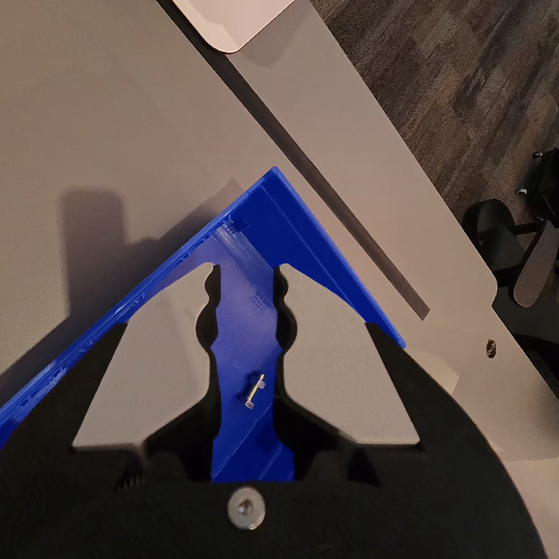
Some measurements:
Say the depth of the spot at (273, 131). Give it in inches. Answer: 14.9 inches
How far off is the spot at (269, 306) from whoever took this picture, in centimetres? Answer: 36.1 centimetres
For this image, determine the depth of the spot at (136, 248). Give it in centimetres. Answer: 29.1 centimetres
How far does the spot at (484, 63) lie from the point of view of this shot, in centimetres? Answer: 198.3 centimetres
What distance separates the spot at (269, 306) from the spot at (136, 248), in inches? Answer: 6.1 inches
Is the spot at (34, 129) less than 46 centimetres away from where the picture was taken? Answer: yes
